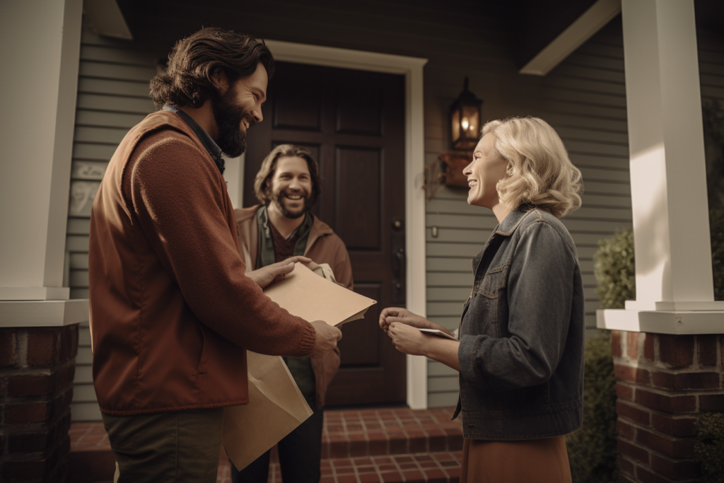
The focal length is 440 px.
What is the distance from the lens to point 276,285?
1.41m

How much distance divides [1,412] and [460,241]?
280cm

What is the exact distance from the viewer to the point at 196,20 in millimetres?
3102

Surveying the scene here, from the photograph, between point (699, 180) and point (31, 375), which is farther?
point (699, 180)

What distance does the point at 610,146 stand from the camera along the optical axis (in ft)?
12.4

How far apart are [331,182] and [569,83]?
2.23 m

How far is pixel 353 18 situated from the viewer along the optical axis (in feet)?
10.8

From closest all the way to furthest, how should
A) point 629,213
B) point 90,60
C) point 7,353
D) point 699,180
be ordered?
point 7,353
point 699,180
point 90,60
point 629,213

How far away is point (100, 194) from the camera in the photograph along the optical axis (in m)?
1.02

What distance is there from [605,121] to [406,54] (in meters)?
1.83

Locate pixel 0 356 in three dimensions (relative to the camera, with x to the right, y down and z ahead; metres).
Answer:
(-1.33, 0.42, 1.63)

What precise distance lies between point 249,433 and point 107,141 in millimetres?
2540

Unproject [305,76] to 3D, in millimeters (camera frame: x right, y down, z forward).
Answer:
(-418, -1224, 3281)

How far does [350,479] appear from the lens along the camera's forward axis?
7.64 ft

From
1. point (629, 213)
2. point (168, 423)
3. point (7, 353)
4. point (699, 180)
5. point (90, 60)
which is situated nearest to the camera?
point (168, 423)

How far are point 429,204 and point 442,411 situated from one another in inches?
58.8

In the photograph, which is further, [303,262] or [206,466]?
[303,262]

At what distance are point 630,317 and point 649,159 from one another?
0.74 m

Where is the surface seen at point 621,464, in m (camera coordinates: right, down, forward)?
(1.25, 1.07, 2.12)

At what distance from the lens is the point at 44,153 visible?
176 centimetres

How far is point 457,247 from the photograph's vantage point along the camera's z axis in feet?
11.1

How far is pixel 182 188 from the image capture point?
0.92m

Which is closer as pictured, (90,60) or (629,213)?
(90,60)
